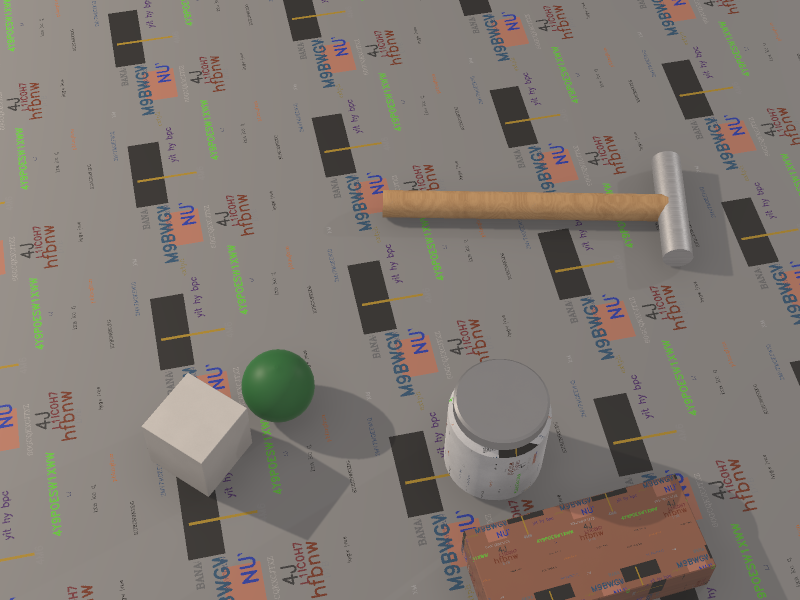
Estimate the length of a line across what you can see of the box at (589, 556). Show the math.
Physical size ≈ 17.7 cm
Edges: (474, 587), (698, 527)
Size in the image = √((698 - 474)² + (587 - 527)²) = 232 px
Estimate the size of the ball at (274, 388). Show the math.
Physical size ≈ 5.8 cm
Edges: (252, 411), (304, 360)
Size in the image = √((304 - 252)² + (411 - 360)²) = 73 px
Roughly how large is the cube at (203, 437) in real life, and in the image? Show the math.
Physical size ≈ 7.9 cm
Edges: (161, 404), (235, 463)
Size in the image = √((235 - 161)² + (463 - 404)²) = 95 px
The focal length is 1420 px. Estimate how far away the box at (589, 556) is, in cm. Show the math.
Distance = focal length · physical size / size in the image = 1420 · 17.7 / 232 = 108.3 cm
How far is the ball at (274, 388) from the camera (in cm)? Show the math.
Distance = focal length · physical size / size in the image = 1420 · 5.8 / 73 = 112.8 cm
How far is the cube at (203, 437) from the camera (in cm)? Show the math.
Distance = focal length · physical size / size in the image = 1420 · 7.9 / 95 = 118.1 cm
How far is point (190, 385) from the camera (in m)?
1.118
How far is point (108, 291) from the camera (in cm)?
123.5
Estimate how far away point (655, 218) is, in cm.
127.2
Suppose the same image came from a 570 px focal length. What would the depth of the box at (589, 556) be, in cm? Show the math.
Distance = focal length · physical size / size in the image = 570 · 17.7 / 232 = 43.5 cm
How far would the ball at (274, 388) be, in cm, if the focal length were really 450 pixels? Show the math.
Distance = focal length · physical size / size in the image = 450 · 5.8 / 73 = 35.8 cm
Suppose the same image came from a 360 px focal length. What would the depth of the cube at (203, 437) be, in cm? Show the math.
Distance = focal length · physical size / size in the image = 360 · 7.9 / 95 = 29.9 cm
